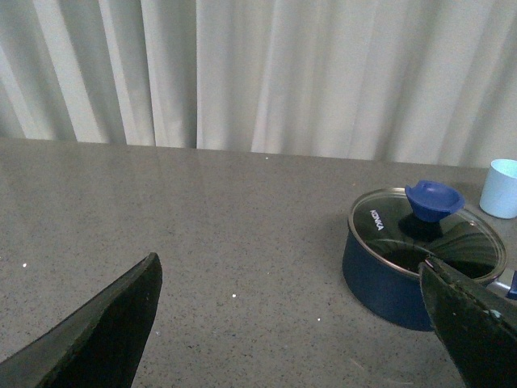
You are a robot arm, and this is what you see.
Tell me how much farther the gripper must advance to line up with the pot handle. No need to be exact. 0.16 m
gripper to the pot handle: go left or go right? Right
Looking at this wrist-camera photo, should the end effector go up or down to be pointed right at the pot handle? Down
